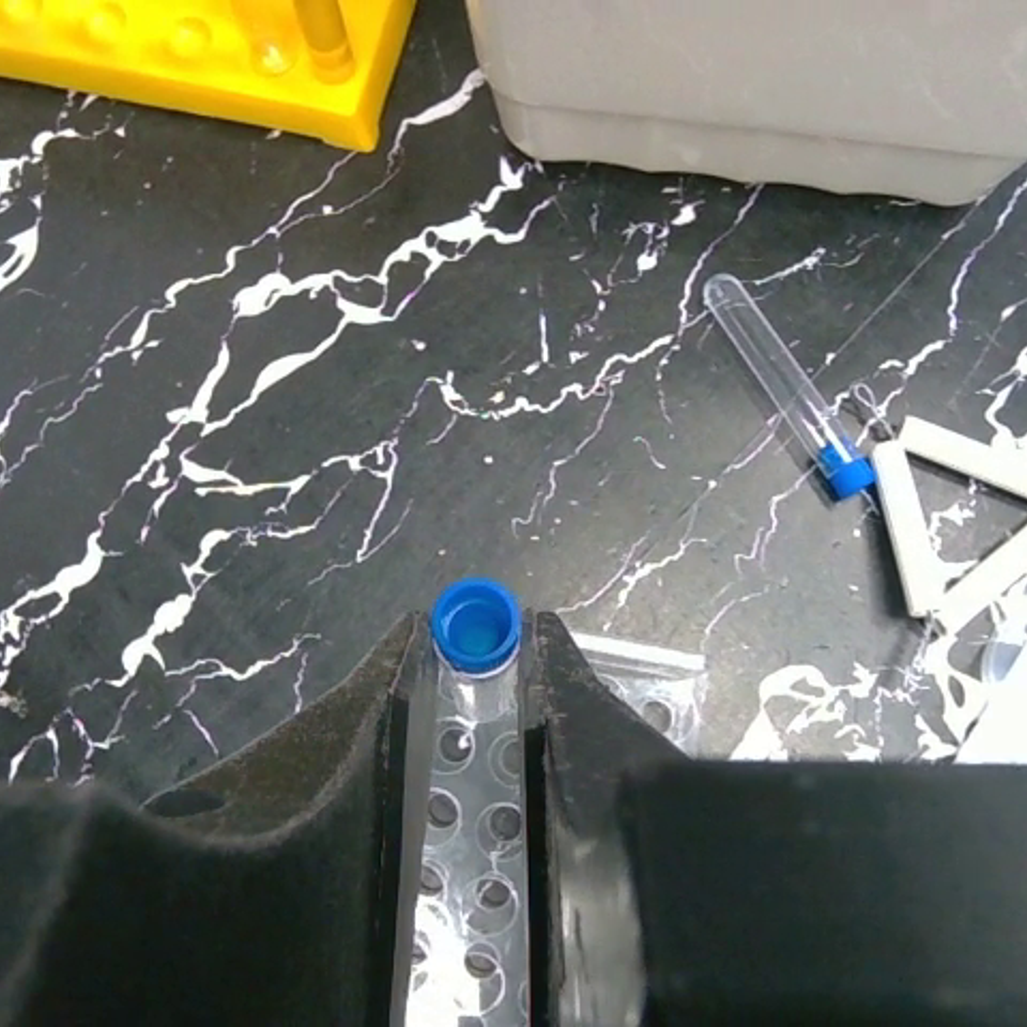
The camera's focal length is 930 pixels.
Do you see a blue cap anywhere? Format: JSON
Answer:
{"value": true}
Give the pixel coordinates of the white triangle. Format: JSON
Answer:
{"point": [961, 516]}
